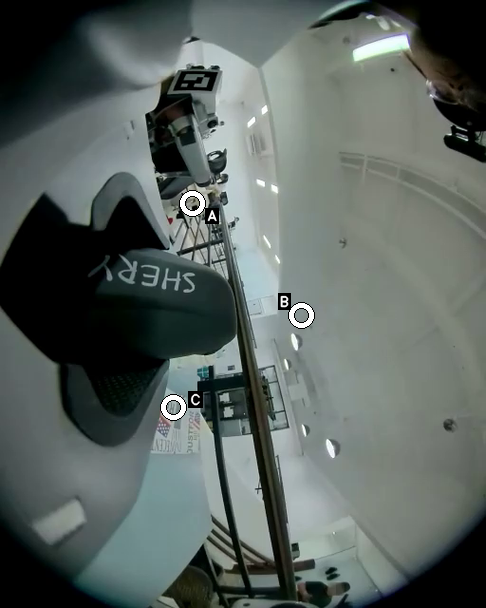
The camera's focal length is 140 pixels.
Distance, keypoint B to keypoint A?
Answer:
17 ft
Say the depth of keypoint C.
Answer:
1 ft
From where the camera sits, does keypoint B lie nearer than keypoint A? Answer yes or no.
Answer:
No
